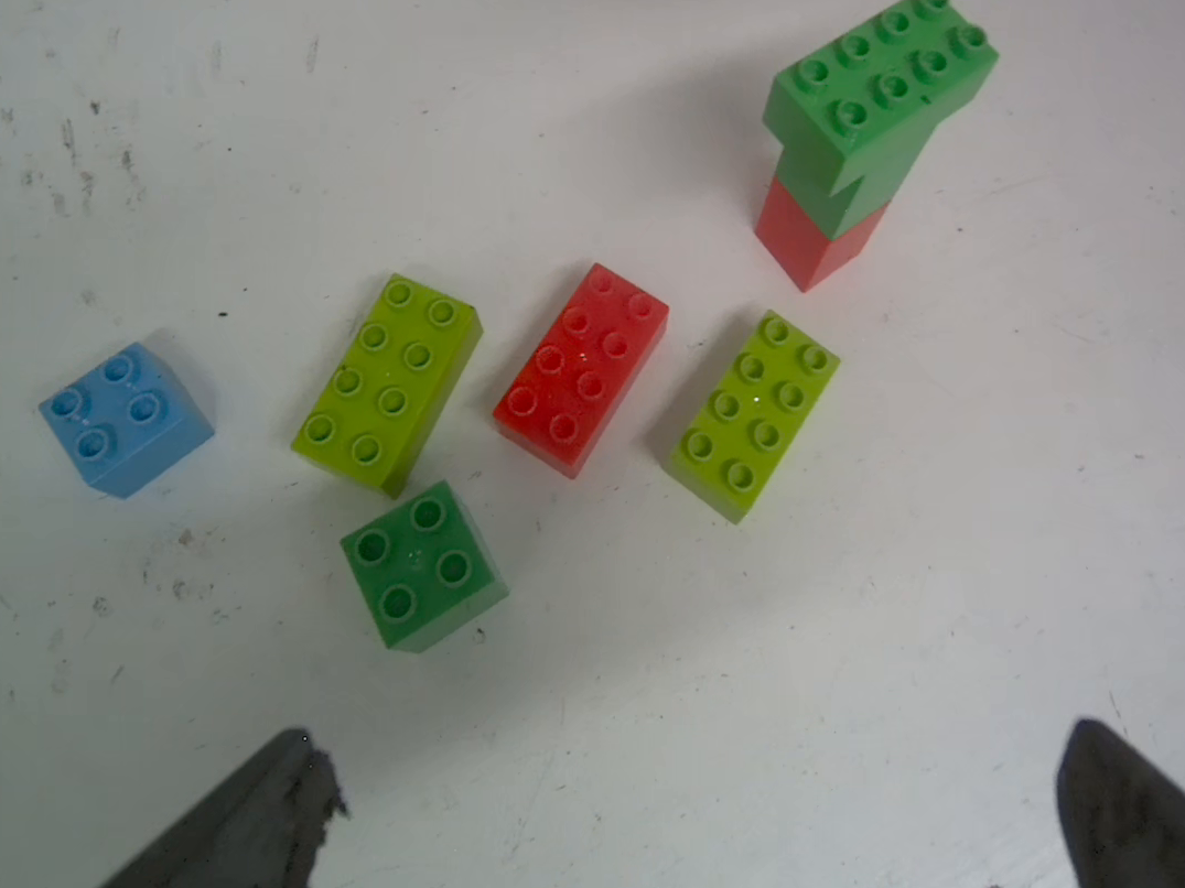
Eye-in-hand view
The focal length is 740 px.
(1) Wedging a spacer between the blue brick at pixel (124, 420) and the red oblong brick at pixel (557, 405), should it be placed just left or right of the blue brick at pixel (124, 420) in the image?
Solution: right
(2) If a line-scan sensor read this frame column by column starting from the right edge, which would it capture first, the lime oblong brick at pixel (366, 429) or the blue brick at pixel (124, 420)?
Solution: the lime oblong brick
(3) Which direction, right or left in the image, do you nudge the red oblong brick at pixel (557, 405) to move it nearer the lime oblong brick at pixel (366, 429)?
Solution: left
